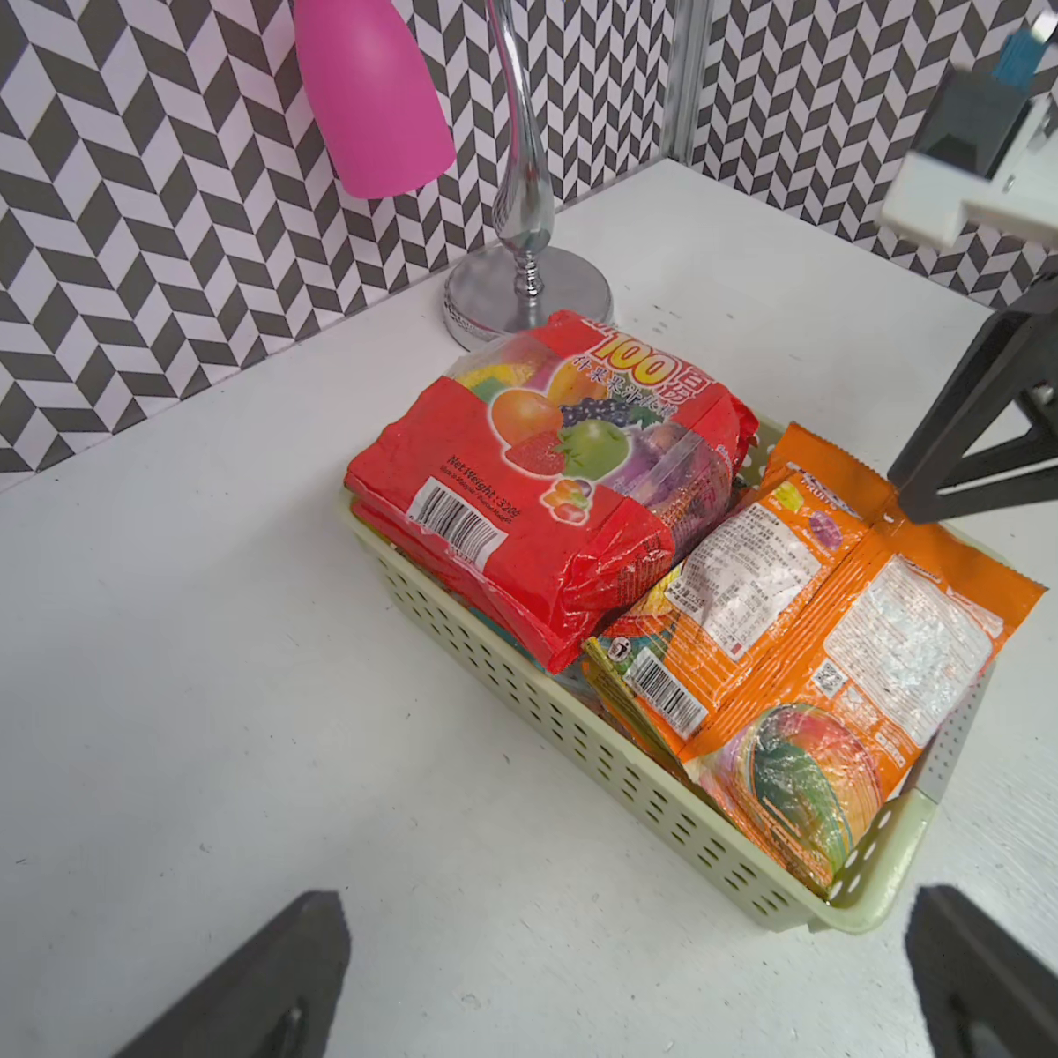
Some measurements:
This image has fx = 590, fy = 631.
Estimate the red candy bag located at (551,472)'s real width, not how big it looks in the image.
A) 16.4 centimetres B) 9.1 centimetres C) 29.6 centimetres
A) 16.4 centimetres

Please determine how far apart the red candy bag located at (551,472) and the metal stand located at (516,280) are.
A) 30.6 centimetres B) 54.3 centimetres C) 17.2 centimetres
A) 30.6 centimetres

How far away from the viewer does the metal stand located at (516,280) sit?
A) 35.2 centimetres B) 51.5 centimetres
B) 51.5 centimetres

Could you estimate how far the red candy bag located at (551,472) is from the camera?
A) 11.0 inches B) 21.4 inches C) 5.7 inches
A) 11.0 inches

